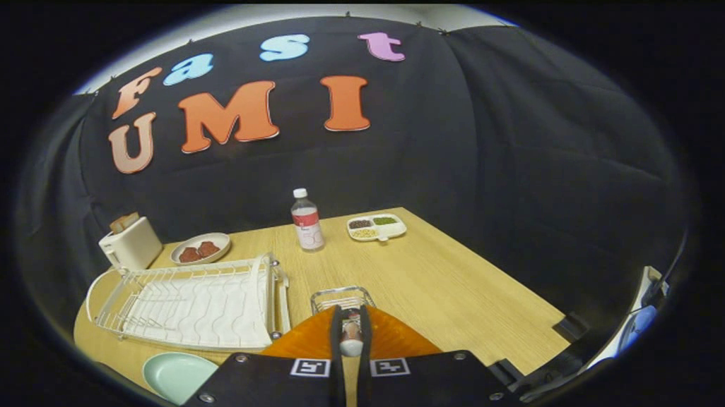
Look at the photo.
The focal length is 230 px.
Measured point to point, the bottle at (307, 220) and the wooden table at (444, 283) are 33.7 cm apart.
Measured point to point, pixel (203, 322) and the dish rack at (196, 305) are 6.4 cm apart.
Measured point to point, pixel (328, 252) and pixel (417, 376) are 50.9 cm apart.
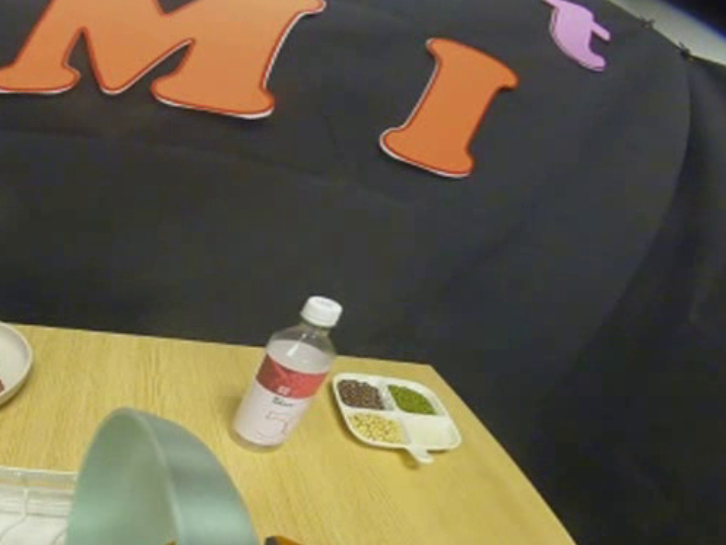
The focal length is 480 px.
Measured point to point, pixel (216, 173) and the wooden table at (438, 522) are 50.0 cm apart.
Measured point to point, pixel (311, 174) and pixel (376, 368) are 32.5 cm apart.
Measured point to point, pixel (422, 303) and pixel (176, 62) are 50.6 cm apart.
